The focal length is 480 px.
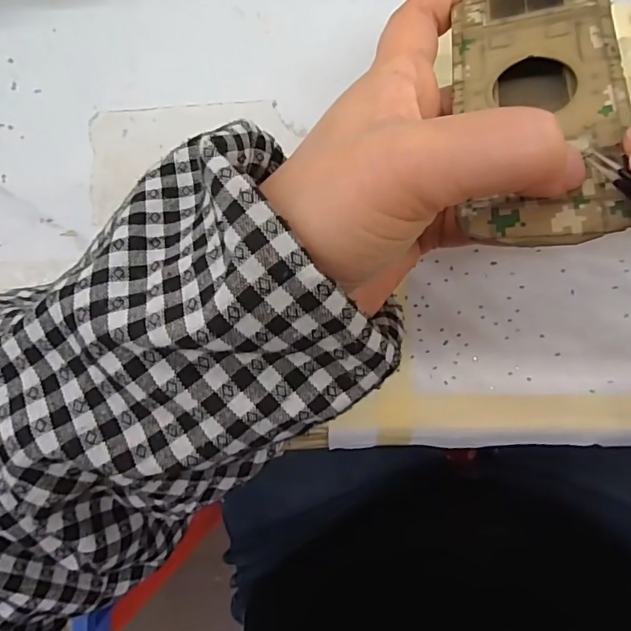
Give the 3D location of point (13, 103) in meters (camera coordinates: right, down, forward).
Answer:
(-0.146, -0.104, 0.228)

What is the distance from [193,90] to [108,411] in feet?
0.512

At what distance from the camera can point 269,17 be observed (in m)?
0.214

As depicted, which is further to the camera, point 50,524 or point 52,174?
point 52,174

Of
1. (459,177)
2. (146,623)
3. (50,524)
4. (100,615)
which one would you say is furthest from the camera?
(146,623)

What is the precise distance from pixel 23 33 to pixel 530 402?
295mm

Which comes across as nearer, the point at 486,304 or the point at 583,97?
the point at 583,97

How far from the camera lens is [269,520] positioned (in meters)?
0.422

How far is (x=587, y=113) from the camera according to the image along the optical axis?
0.132 metres

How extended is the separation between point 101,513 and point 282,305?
0.106 metres

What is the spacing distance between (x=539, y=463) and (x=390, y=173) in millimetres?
378

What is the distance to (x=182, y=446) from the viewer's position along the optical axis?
0.136 metres

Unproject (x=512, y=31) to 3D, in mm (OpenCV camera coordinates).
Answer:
(67, -97, 150)

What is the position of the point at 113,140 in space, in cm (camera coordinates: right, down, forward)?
(-9.6, -8.5, 22.5)

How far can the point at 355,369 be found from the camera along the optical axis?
13.6 cm

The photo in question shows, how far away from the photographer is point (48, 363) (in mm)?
142

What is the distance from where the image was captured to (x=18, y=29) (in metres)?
0.223

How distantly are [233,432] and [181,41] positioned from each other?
188mm

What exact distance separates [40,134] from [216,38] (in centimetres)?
9.7

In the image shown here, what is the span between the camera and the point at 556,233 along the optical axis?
0.130 m

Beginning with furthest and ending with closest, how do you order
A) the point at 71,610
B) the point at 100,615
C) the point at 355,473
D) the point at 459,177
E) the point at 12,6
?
the point at 100,615 > the point at 355,473 > the point at 12,6 > the point at 71,610 > the point at 459,177

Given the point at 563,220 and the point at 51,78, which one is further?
the point at 51,78

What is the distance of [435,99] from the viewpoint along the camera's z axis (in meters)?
0.152
